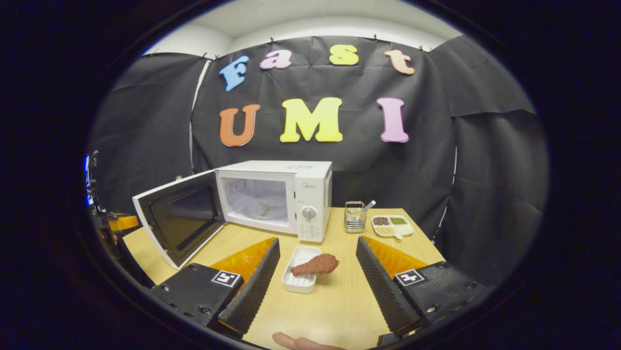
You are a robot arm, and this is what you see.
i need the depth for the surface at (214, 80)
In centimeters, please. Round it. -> I'd say 72 centimeters.
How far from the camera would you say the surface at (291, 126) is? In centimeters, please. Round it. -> That's 81 centimeters.
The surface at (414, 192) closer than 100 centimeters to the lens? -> yes
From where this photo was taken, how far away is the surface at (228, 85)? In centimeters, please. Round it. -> Somewhere near 77 centimeters.
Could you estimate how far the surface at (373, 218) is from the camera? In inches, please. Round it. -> The depth is 23 inches.
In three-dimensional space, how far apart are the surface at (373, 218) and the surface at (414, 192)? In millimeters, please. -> Looks like 375 millimeters.
